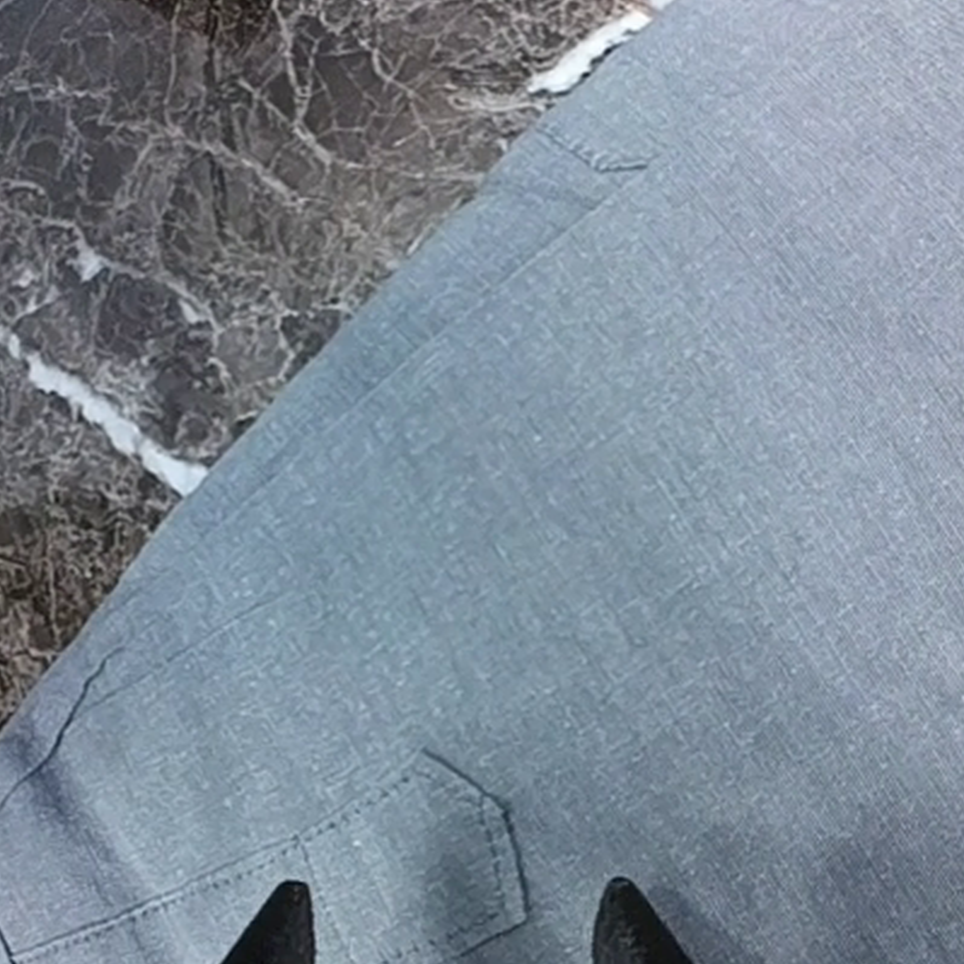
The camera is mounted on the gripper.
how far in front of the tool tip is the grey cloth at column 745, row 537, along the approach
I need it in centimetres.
Approximately 3.1 centimeters.
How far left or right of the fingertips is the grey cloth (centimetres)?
3.9 centimeters right.
